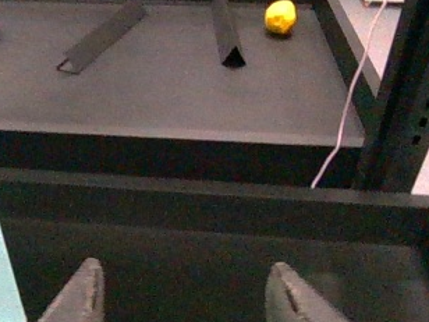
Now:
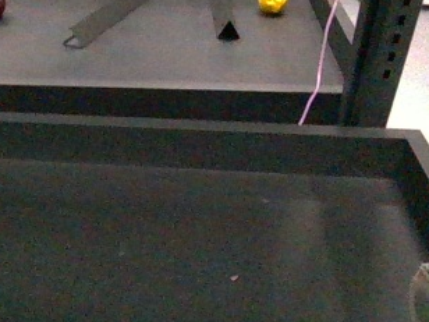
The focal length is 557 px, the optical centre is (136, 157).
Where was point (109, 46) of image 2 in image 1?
[106, 72]
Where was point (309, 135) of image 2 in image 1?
[331, 203]
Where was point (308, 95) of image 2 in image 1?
[326, 150]
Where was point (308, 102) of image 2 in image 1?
[327, 159]
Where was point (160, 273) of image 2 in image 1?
out of view
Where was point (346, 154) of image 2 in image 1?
[367, 221]
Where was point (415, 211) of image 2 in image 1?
out of view
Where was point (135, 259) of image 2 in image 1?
out of view
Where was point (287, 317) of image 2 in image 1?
out of view
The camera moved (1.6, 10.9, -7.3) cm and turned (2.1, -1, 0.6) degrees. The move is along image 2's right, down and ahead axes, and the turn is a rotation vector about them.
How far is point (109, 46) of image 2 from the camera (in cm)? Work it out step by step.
Same point in image 1: (106, 72)
Lens distortion: small
Without the rotation = (106, 72) rotated by (-2.1, 1, -0.6) degrees = (115, 93)
Shift in y = 93 − 46 = 47 px
Pixels from centre = 93 − 157 = -64 px
Depth = (focal length × move down − pixels from centre × move ahead) / shift = (557 × 10.9 − (-64) × (-7.3)) / 47 = (6071.3 − 467.2) / 47 = 5604.1 / 47 = 119.2 cm
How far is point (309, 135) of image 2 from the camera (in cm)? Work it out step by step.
Same point in image 1: (331, 203)
Lens distortion: small
Without the rotation = (331, 203) rotated by (-2.1, 1, -0.6) degrees = (343, 222)
Shift in y = 222 − 135 = 87 px
Pixels from centre = 222 − 157 = 65 px
Depth = (focal length × move down − pixels from centre × move ahead) / shift = (557 × 10.9 − 65 × (-7.3)) / 87 = (6071.3 − (-474.5)) / 87 = 6545.8 / 87 = 75.2 cm
